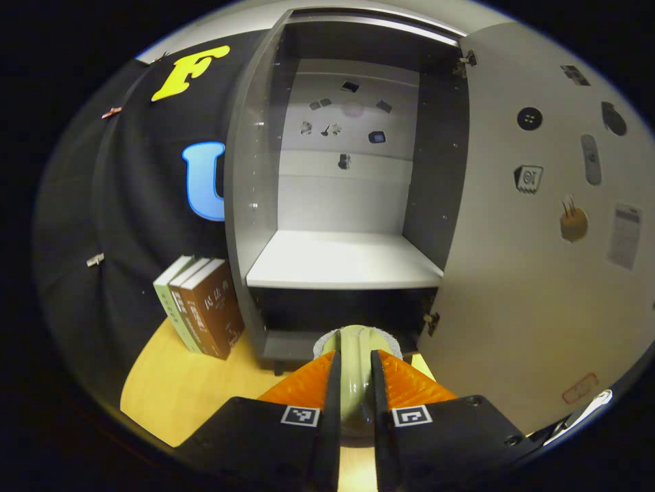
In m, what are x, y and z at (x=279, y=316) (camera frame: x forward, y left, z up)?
(0.494, 0.120, -0.189)

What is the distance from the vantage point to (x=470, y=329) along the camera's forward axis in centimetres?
24.4

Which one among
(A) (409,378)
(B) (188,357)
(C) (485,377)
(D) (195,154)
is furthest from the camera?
(D) (195,154)

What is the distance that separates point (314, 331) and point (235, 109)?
1.626ft

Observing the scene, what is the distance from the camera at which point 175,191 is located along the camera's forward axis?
644mm

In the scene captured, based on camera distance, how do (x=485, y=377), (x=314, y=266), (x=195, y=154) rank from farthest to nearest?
(x=195, y=154) > (x=314, y=266) > (x=485, y=377)

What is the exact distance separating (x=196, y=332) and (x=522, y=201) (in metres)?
0.67

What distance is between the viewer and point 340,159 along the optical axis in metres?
0.54

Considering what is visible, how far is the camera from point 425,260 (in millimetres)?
431

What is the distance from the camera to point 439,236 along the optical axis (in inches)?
15.71

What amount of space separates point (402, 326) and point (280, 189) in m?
0.51

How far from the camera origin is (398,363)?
0.347ft

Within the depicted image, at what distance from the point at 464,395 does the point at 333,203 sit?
57.8cm

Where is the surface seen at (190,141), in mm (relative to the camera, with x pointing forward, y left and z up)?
(585, 510, 418)

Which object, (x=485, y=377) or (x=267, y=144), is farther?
(x=267, y=144)

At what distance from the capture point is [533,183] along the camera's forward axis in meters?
0.15

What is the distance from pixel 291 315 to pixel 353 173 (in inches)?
17.43

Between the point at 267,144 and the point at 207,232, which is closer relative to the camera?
the point at 267,144

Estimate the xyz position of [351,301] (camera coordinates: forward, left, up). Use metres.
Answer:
(0.564, -0.061, -0.167)

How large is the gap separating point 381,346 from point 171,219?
2.820ft

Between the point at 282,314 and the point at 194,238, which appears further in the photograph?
the point at 194,238

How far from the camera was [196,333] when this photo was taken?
42.5cm

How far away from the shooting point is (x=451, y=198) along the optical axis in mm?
347
